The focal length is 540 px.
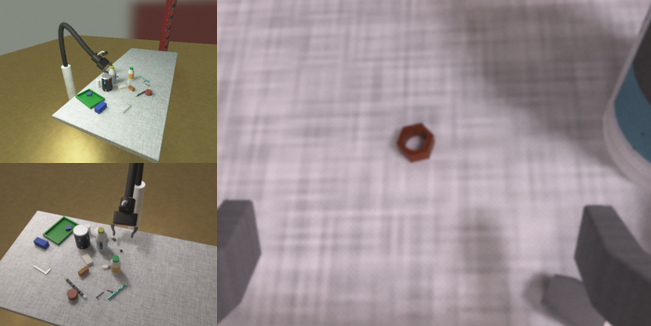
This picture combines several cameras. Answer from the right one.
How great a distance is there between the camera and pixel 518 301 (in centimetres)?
18.3

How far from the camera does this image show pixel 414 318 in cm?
18.3

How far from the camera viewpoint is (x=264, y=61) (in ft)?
0.759

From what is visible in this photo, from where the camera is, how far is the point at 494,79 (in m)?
0.219

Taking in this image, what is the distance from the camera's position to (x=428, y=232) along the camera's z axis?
19.5 cm

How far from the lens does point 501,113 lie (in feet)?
0.696

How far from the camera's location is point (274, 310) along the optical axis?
0.617ft

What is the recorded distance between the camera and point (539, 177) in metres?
0.200
